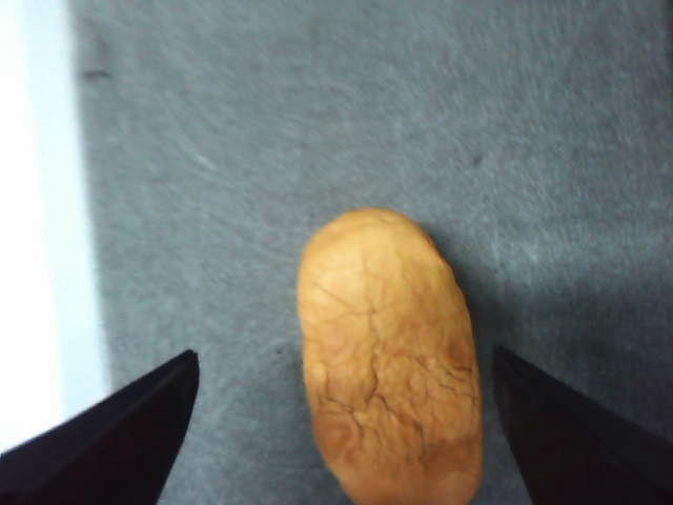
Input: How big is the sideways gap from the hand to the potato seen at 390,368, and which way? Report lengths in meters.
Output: 0.012 m to the right
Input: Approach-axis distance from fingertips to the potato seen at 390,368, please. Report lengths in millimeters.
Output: 7 mm
